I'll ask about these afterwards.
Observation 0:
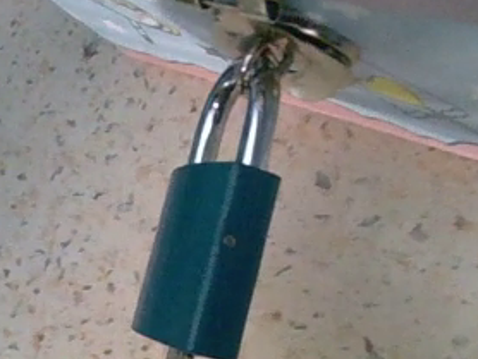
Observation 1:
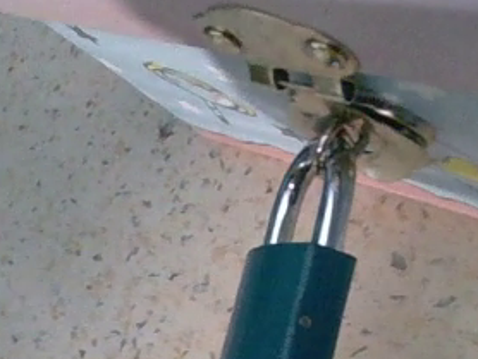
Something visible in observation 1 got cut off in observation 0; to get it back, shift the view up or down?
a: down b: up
b: up

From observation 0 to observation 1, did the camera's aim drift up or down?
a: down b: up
b: up

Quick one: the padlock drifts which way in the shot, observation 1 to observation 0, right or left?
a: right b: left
b: left

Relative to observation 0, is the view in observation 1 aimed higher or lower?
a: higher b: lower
a: higher

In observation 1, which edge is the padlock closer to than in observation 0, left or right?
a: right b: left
a: right

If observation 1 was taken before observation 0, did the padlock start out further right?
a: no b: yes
b: yes

